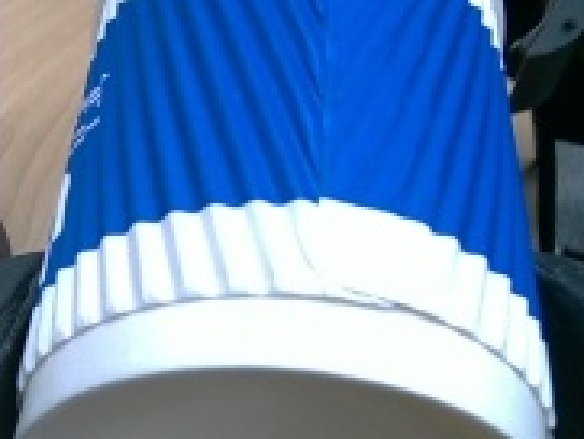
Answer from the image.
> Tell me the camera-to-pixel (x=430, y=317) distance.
2.5 inches
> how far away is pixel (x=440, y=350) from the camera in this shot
2.4 inches
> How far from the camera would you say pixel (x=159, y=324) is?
2.4 inches
